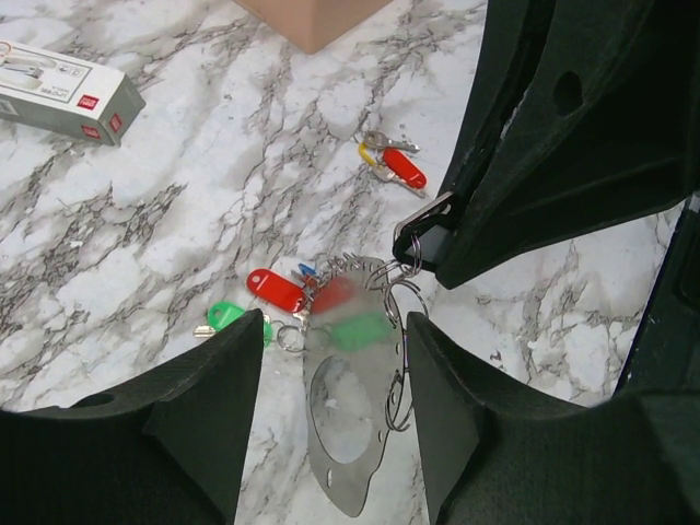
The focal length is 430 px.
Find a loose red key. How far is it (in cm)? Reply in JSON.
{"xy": [403, 168], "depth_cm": 38.6}
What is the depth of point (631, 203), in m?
0.130
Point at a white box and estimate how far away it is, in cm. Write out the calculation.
Location: (66, 85)
Opposite edges: (57, 131), (76, 58)
Span in the image = √((76 − 57)² + (131 − 58)²) = 75 px
True span ≈ 6.1 cm
Distance = focal length × true span / span in the image = 430 × 6.1 / 75 = 35.0 cm
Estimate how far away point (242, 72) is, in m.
0.411
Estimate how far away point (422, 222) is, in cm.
13.1
